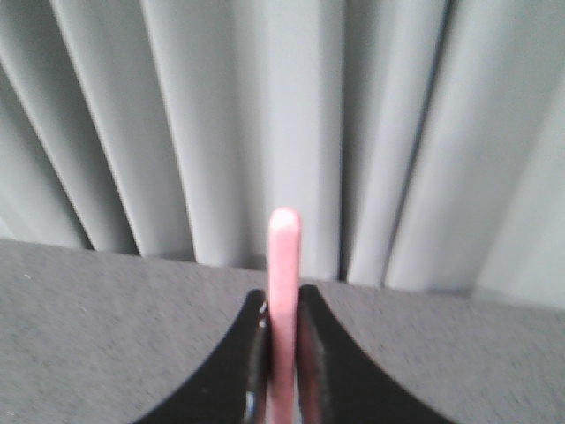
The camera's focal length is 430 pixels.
Relative to the camera, the spot at pixel (x=372, y=369) sits at a depth of 0.074 m.
The image puts the spot at pixel (x=509, y=281) at a depth of 0.523 m.
The actual distance between the spot at pixel (x=164, y=117) and the spot at pixel (x=347, y=138) is close to 0.207 m.
The range from the camera to the spot at pixel (x=335, y=309) is 0.497 m.
The straight-line distance between the spot at pixel (x=372, y=369) and the spot at pixel (x=549, y=278) is 0.508 m.
